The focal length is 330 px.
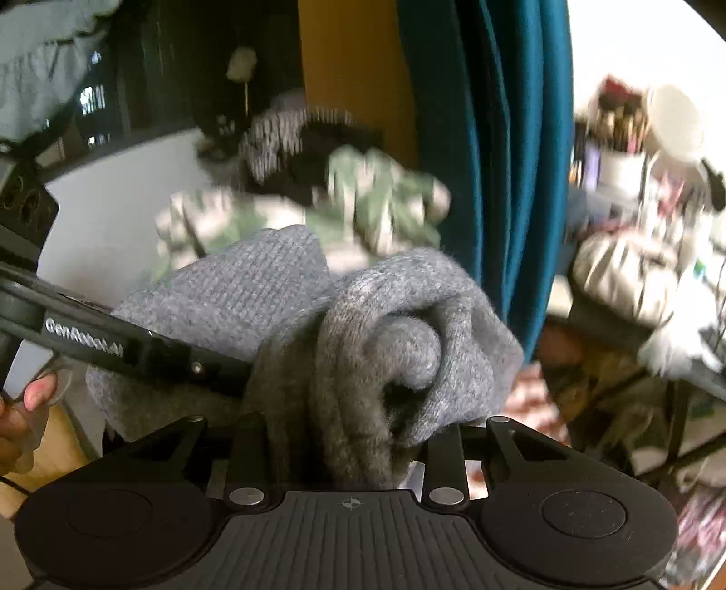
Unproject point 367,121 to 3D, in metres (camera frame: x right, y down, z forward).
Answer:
(0.035, -0.288, 0.443)

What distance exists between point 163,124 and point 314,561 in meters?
1.920

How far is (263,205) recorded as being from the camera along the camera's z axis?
314 millimetres

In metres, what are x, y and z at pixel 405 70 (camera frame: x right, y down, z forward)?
(0.082, -0.325, 0.357)

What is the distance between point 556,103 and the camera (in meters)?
0.266

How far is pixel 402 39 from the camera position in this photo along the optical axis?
0.278 m

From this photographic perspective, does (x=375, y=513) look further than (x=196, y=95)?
No

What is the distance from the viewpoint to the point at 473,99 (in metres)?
0.273

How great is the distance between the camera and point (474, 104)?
0.905ft

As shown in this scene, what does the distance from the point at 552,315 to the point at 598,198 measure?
38.1 cm

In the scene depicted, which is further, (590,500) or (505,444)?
(505,444)

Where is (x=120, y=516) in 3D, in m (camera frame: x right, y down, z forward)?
(-0.040, 0.035, 0.043)

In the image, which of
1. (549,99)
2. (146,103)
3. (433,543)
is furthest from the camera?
(146,103)

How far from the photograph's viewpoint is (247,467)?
0.066m

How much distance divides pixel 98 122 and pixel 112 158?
243 millimetres

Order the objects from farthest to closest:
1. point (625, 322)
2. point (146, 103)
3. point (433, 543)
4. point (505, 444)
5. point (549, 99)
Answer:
1. point (146, 103)
2. point (625, 322)
3. point (549, 99)
4. point (505, 444)
5. point (433, 543)

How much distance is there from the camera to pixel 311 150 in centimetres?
38.2

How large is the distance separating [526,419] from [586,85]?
73.5 centimetres

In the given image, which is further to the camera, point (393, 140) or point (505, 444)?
point (393, 140)

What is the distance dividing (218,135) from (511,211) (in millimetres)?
1668

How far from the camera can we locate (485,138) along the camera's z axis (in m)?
0.296

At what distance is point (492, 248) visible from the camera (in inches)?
14.67

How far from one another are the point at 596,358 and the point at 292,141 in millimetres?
882
